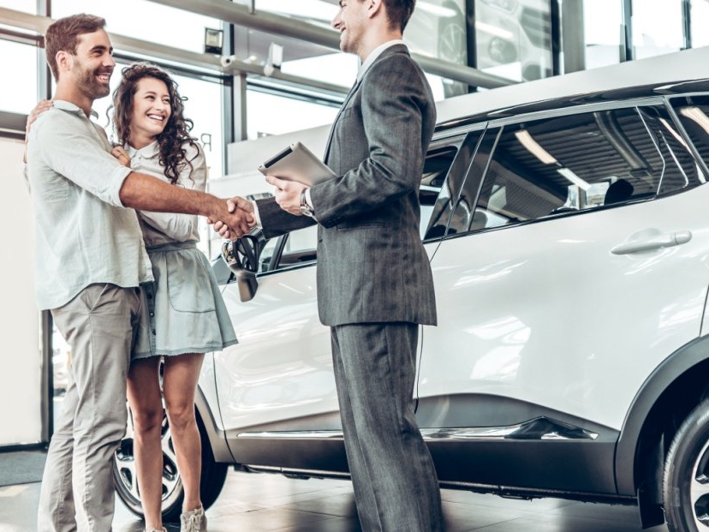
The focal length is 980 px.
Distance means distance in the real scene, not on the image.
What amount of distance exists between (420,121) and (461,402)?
807mm

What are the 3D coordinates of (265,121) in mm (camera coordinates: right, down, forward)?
(-795, -1292, 8730)

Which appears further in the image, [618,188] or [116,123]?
[116,123]

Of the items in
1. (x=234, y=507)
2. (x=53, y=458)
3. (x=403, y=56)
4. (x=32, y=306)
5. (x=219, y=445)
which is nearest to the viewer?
(x=403, y=56)

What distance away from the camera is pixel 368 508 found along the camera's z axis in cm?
245

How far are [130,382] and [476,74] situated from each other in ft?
24.7

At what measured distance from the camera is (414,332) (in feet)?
7.88

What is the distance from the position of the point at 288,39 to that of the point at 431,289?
682 centimetres

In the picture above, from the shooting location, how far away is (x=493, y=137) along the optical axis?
9.55ft

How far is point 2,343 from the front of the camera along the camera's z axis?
685cm

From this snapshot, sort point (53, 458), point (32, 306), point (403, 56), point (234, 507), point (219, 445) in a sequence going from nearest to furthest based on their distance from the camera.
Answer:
point (403, 56), point (53, 458), point (219, 445), point (234, 507), point (32, 306)

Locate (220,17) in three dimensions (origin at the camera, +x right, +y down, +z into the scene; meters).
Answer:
(-0.93, -1.72, 6.76)

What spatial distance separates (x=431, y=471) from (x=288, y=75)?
22.3 ft

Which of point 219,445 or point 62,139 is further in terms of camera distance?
point 219,445

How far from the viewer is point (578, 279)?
2.53 m

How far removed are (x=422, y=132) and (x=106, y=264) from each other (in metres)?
0.94

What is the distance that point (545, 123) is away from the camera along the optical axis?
9.24 ft

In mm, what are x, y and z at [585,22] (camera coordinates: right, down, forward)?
(2727, -2886, 11868)

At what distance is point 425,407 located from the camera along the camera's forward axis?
2769 mm

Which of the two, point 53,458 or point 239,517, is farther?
point 239,517

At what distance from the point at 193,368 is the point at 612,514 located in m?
1.88

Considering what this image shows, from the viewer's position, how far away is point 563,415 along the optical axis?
99.6 inches

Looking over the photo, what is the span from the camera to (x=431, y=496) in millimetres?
2332
